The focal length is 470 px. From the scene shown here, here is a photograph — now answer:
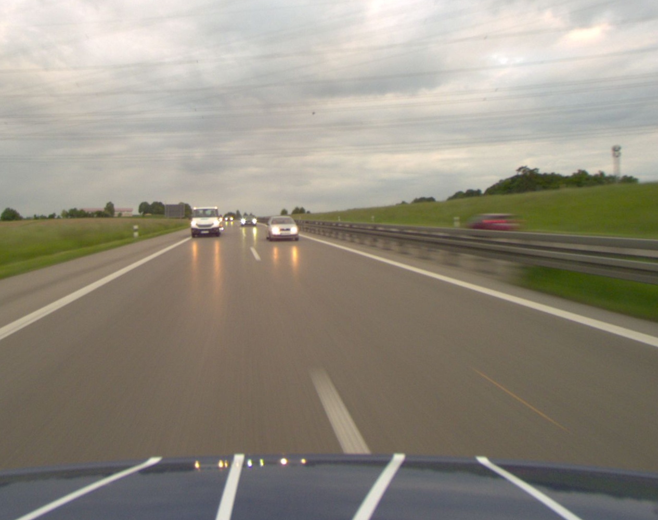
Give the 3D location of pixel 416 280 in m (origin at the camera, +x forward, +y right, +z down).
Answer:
(11.70, 1.87, 0.44)

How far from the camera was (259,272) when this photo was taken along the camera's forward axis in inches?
507

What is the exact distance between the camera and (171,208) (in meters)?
71.6

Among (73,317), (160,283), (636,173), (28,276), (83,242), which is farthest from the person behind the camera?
(636,173)

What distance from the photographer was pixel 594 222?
3660cm

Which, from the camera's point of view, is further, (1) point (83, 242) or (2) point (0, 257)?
(1) point (83, 242)

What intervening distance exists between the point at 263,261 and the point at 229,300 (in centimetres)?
680

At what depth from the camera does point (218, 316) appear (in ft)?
24.8

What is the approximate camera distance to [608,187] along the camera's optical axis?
48.9 metres

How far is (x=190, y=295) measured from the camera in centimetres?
944

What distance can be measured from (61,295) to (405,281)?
779 centimetres

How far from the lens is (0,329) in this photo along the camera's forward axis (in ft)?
21.3

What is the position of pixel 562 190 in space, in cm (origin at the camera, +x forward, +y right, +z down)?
(5340, 2282, -734)

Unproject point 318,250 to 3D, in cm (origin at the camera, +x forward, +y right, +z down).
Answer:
(1978, -65, -41)

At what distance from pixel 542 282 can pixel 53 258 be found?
1571cm

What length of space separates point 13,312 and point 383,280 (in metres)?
7.88

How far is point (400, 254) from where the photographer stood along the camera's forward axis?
62.0ft

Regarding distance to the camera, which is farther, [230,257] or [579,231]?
[579,231]

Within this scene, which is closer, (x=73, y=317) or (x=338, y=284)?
(x=73, y=317)

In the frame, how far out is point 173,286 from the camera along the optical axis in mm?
10527

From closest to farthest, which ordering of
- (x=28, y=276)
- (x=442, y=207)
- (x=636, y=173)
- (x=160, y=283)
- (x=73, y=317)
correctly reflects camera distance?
(x=73, y=317) < (x=160, y=283) < (x=28, y=276) < (x=636, y=173) < (x=442, y=207)

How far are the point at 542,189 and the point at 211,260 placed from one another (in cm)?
5270

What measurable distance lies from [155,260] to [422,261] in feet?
30.9
